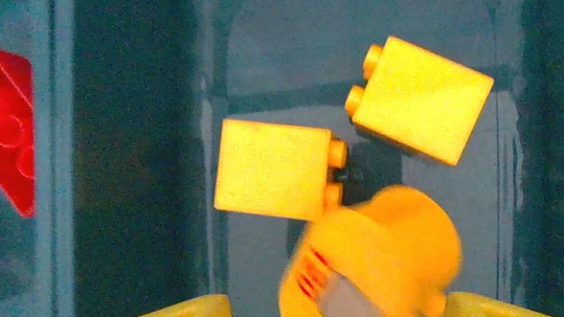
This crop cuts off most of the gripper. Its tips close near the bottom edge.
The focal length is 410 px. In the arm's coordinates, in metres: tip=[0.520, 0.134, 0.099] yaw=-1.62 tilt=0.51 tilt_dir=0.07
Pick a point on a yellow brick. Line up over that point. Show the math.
Yellow brick: at (422, 100)
Where the gripper would land: (341, 286)
Offset right in the picture ≈ 0.027 m
Offset up in the picture ≈ 0.056 m
Picture right, in the arm's axes = (cos(yaw), sin(yaw)) = (cos(-1.62), sin(-1.62)) = (-0.049, -0.999)
Picture up, in the arm's axes = (-sin(yaw), cos(yaw)) = (0.999, -0.049)
Move = offset right × picture right + offset up × picture up = 0.027 × (-0.049, -0.999) + 0.056 × (0.999, -0.049) = (0.055, -0.030) m
Target = tip + move = (0.520, 0.134) + (0.055, -0.030) = (0.575, 0.104) m
Distance to move = √(0.055² + (-0.030)²) = 0.063 m
Lined up already (within 0.02 m)? 0.063 ≥ 0.02, so no
